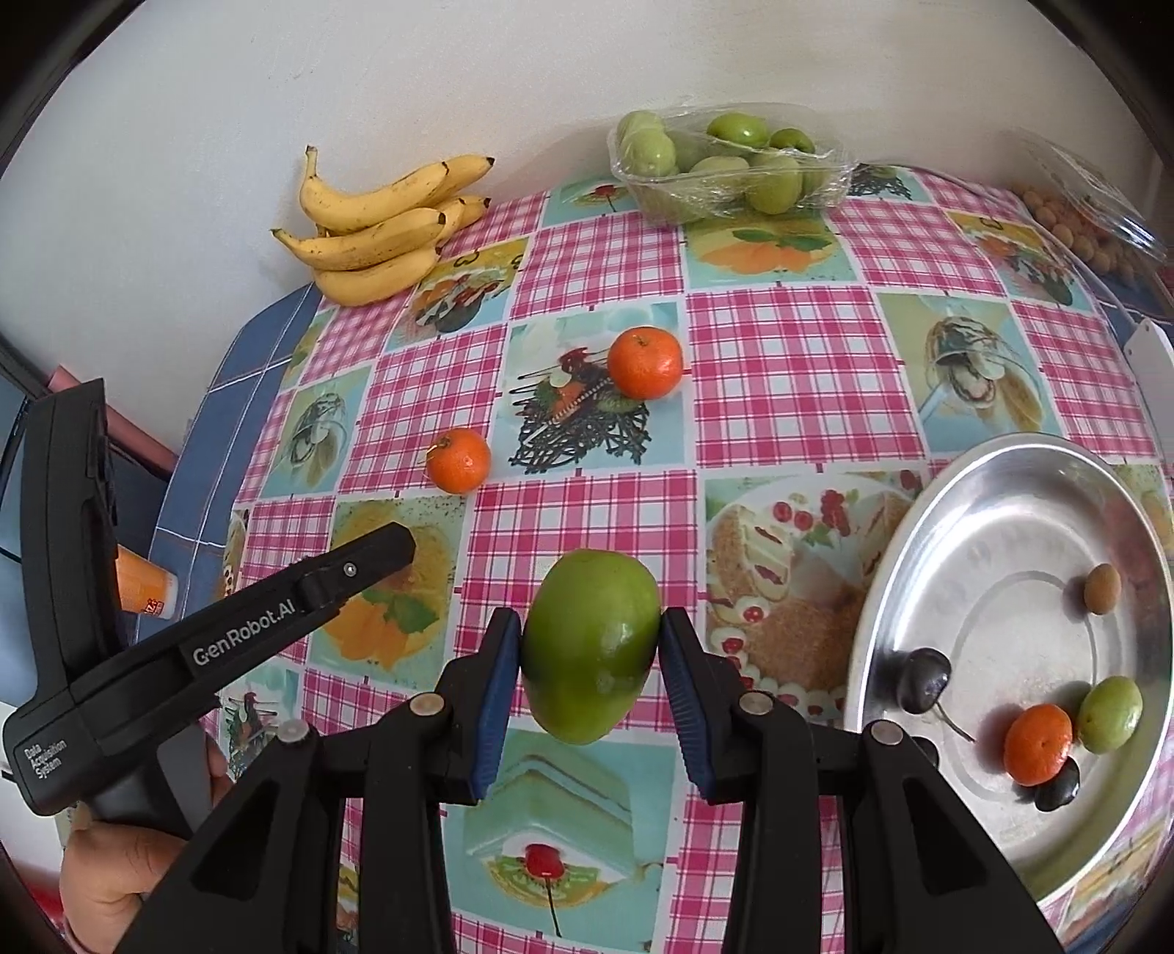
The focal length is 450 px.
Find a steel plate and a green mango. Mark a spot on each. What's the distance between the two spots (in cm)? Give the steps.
Steel plate: at (954, 544), depth: about 15.8 cm
Green mango: at (591, 646), depth: about 10.4 cm
Gap in the image plane: about 17.3 cm
Depth gap = 15.8 - 10.4 = 5.4 cm
Distance = sqrt(gap in the image plane^2 + depth gap^2) = sqrt(17.3^2 + 5.4^2) = 18.1 cm
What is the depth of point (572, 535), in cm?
22.7
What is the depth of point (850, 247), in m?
0.237
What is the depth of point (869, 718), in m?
0.137
